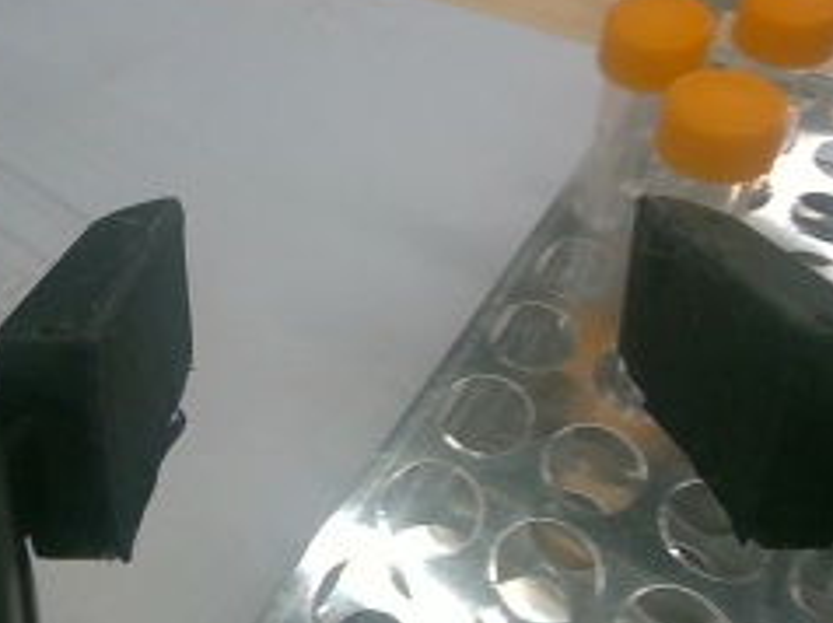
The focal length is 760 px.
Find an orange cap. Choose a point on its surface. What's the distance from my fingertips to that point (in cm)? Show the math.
Where the fingertips would meet: pixel (412, 303), depth ≈ 11.2 cm
Orange cap: pixel (722, 127), depth ≈ 12.9 cm
Forward = object depth - fingertip depth = 12.9 - 11.2 = 1.7 cm
Right of the fingertips ≈ 5.4 cm
Down from the fingertips ≈ -2.9 cm
Total distance = √(forward² + right² + down²) = √(1.7² + 5.4² + (-2.9)²) = 6.4 cm
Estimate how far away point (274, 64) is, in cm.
37.6
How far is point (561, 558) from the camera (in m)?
0.14
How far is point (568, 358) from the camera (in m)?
0.17
